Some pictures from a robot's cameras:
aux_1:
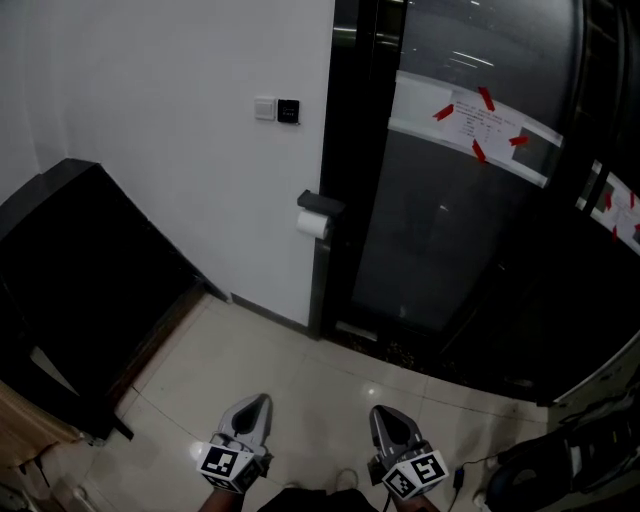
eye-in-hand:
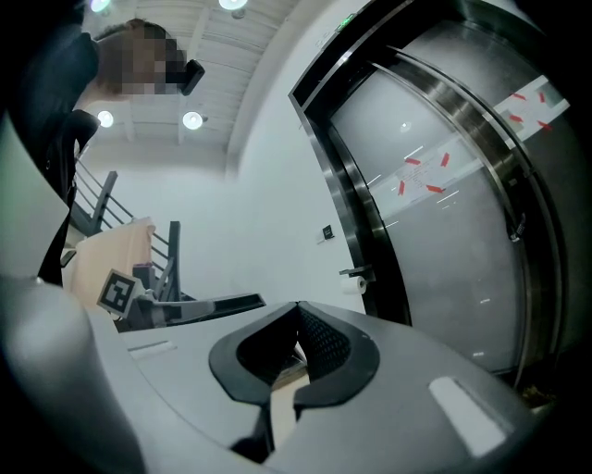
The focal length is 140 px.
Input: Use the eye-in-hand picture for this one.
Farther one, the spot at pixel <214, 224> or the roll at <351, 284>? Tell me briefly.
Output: It's the spot at pixel <214, 224>.
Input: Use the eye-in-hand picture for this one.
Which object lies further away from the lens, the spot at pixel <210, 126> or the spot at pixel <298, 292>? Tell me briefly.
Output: The spot at pixel <210, 126> is farther.
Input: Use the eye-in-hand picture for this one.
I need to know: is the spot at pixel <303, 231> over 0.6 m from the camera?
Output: yes
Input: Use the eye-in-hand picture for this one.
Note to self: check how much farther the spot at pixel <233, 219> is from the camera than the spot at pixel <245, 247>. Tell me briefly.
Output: By about 0.77 m.
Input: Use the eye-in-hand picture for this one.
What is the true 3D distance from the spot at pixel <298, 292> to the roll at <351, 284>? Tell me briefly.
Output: Roughly 0.79 m.
